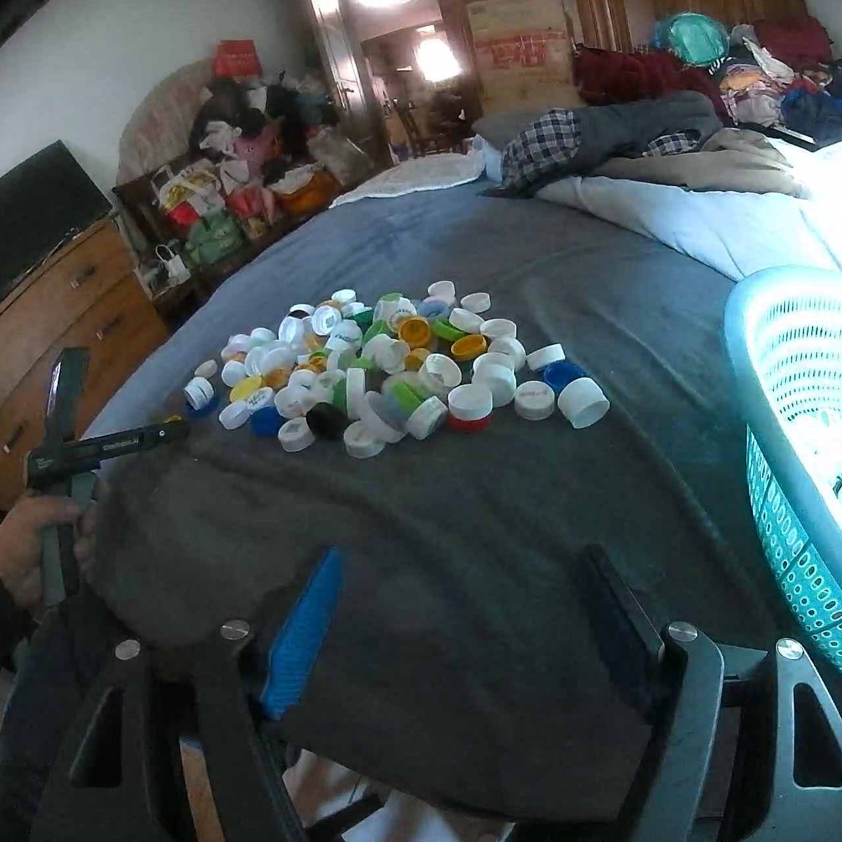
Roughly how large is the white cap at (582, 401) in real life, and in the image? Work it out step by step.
Physical span ≈ 3.2 cm
Edges: (569, 384), (597, 421)
Apparent span = √((597 − 569)² + (421 − 384)²) = 46 px
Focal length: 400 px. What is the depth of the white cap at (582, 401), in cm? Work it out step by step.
Distance from the camera = focal length × physical span ÷ apparent span = 400 × 3.2 ÷ 46 = 27.8 cm
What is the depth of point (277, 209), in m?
1.350
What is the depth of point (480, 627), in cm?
18.8
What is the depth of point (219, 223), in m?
1.194
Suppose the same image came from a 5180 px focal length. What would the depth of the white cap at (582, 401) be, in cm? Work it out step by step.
Distance from the camera = focal length × physical span ÷ apparent span = 5180 × 3.2 ÷ 46 = 360.3 cm
